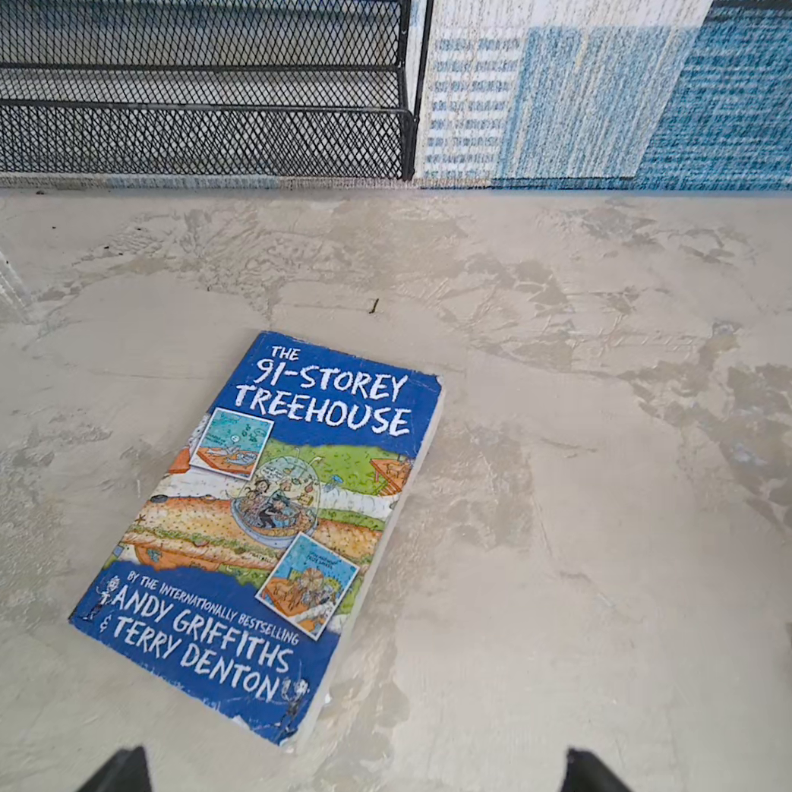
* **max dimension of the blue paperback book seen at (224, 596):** 19 cm
